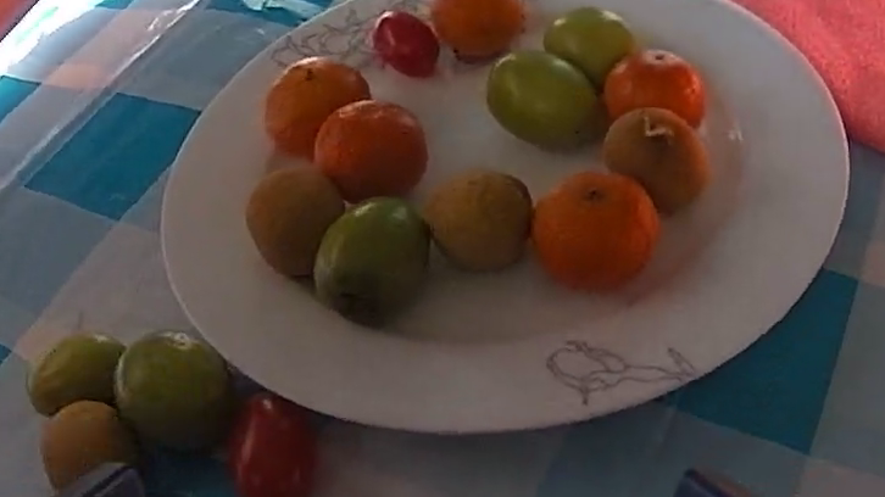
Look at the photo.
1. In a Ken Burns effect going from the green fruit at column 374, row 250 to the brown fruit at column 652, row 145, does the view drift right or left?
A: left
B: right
B
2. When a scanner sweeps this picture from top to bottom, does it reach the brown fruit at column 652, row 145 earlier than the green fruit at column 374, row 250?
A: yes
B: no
A
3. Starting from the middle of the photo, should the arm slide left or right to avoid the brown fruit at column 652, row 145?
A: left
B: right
A
